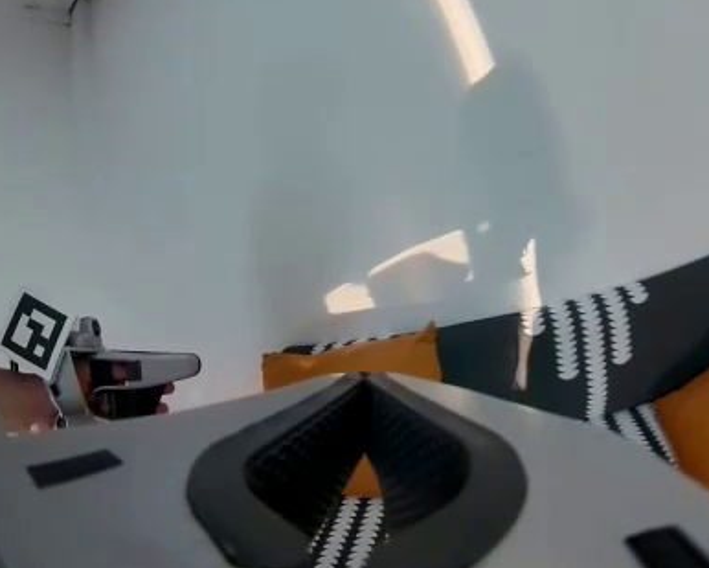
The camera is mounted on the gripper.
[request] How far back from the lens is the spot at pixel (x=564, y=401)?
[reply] It's roughly 54.3 centimeters from the lens.
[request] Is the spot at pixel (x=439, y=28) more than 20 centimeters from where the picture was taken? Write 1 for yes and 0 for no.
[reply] 1
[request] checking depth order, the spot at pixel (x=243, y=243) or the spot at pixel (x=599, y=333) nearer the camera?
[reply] The spot at pixel (x=599, y=333) is closer.
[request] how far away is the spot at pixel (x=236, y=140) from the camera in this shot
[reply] 71.5 centimeters or so.
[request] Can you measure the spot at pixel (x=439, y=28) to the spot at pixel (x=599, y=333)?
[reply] ~77.5 centimeters
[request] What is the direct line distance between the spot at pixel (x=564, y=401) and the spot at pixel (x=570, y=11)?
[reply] My estimate is 88.2 centimeters.
